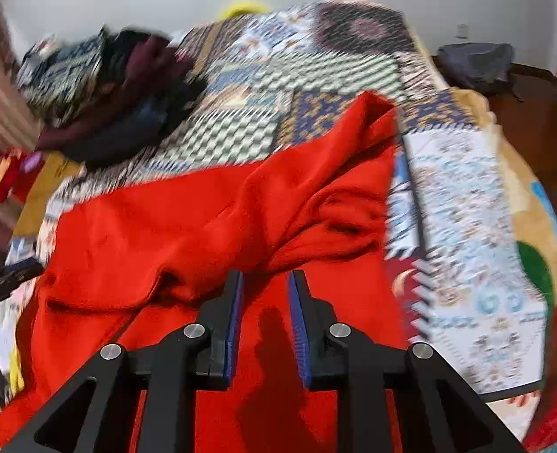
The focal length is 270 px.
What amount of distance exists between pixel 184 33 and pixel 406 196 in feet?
2.628

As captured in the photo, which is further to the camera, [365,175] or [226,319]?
[365,175]

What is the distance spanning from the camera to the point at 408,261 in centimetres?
16.2

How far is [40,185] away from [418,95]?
3.730ft

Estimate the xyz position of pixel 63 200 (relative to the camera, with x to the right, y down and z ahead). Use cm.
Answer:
(-41.6, -4.4, 40.4)

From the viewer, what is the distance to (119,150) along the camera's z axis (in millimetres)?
404

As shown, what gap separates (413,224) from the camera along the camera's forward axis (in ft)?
0.594

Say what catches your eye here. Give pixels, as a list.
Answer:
- dark bag (477, 61)

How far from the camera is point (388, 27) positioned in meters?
0.508

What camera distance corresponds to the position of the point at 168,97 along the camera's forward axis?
1.324 feet

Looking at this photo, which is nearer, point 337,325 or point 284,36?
point 337,325

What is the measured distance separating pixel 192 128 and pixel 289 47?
1.073 feet

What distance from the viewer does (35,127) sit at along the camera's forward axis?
113.4cm

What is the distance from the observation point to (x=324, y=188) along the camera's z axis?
19.4 centimetres

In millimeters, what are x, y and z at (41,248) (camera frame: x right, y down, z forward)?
(-450, 51, 369)

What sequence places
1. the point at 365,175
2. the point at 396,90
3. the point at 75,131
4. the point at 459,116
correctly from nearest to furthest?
the point at 365,175 → the point at 459,116 → the point at 75,131 → the point at 396,90

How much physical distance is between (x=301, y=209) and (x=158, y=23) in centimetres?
165.9

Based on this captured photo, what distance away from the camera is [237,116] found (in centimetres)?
40.1
